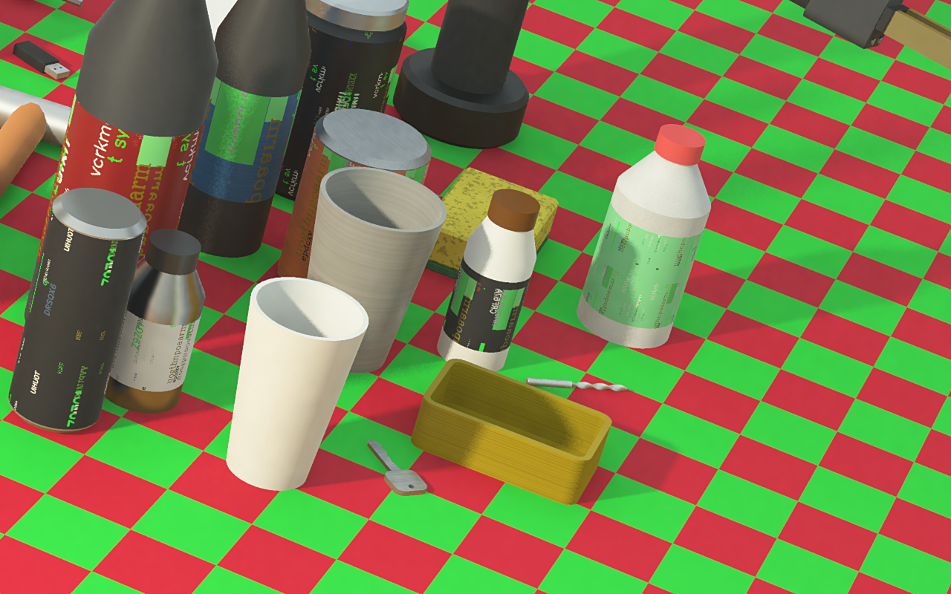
The cup at (290, 378) and the point at (431, 176): distance? Use metres. Round it. Answer: 0.5 metres
What's the straight distance from the bottle at (158, 325) over to the plug at (39, 59)? Use metres. Round it. Answer: 0.4 metres
How far is it from the point at (588, 324) over to the point at (651, 118)? Use metres. Round it. Answer: 0.3 metres
Is the bottle at (158, 325) more distant from the camera than 1 metre? Answer yes or no. Answer: Yes
